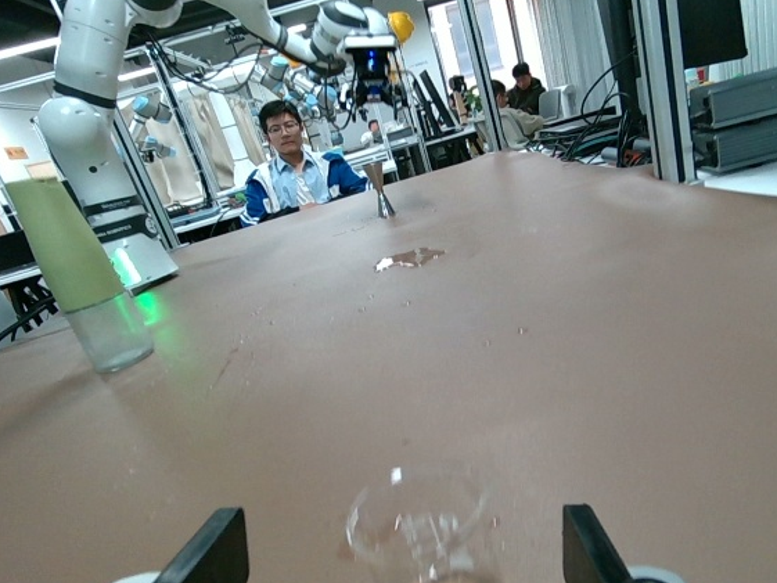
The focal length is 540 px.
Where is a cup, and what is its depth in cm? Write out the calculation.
Location: (418, 529)
Opposite edges: (371, 573), (493, 548)
Span in the image = sqrt((493 - 371)^2 + (573 - 548)^2) = 125 px
Physical span: about 5.8 cm
Depth = focal length * physical span / span in the image = 540 * 5.8 / 125 = 25.1 cm
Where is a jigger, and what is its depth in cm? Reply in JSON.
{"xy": [373, 169], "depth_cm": 113.9}
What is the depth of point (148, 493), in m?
0.361
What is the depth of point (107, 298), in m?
0.634
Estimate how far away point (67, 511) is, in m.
0.369
